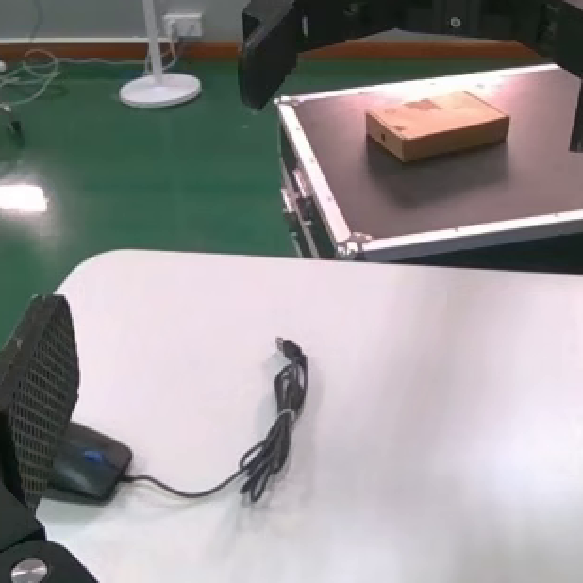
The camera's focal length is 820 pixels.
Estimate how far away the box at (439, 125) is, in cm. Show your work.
Real size: about 26.2 cm
Edge pixels: (372, 139), (501, 113)
Apparent size = sqrt((501 - 372)^2 + (139 - 113)^2) = 132 px
Depth = focal length * real size / apparent size = 820 * 26.2 / 132 = 162.8 cm
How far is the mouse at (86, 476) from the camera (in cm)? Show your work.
Real size: about 5.5 cm
Edge pixels: (78, 503), (101, 433)
Apparent size = sqrt((101 - 78)^2 + (503 - 433)^2) = 74 px
Depth = focal length * real size / apparent size = 820 * 5.5 / 74 = 60.9 cm
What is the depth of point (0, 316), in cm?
215.0
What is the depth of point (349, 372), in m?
0.690
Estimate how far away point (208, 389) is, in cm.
67.2
